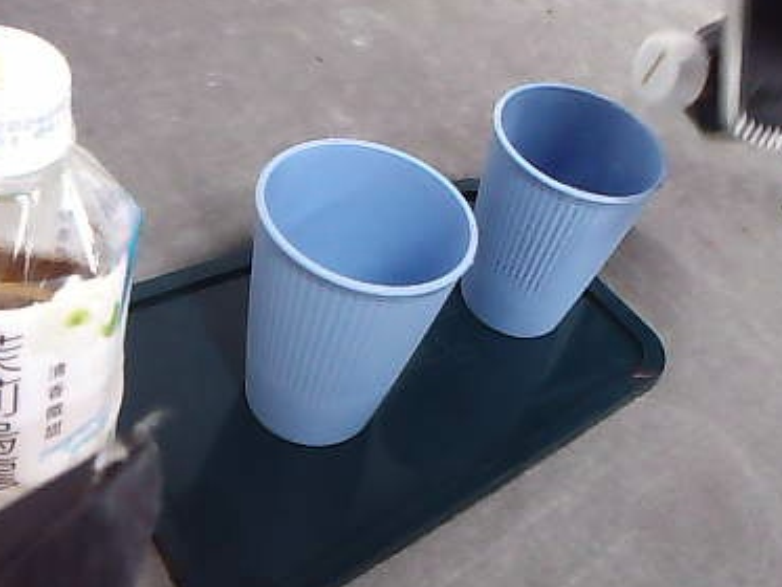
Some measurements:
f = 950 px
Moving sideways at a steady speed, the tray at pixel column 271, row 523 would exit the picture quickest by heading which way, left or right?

Left

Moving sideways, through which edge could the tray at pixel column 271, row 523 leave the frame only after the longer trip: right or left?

Right

